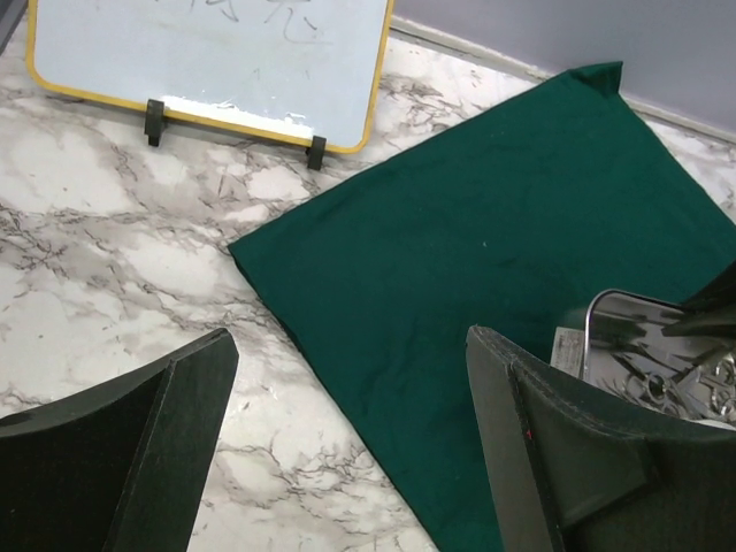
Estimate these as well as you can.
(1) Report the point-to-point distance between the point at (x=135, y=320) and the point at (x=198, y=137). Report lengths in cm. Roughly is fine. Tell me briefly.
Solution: About 19 centimeters apart.
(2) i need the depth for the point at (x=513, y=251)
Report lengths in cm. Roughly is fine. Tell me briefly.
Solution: Approximately 49 centimeters.
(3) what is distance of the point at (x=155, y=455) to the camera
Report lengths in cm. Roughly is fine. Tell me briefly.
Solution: The point at (x=155, y=455) sits about 9 centimeters away.
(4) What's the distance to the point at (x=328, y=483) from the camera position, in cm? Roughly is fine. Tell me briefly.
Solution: I'd say 36 centimeters.
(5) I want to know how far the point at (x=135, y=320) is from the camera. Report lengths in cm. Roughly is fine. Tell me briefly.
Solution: 36 centimeters.
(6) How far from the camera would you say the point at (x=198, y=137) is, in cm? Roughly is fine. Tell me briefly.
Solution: It's roughly 43 centimeters from the lens.
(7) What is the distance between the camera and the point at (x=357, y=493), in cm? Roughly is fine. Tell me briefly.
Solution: Around 36 centimeters.
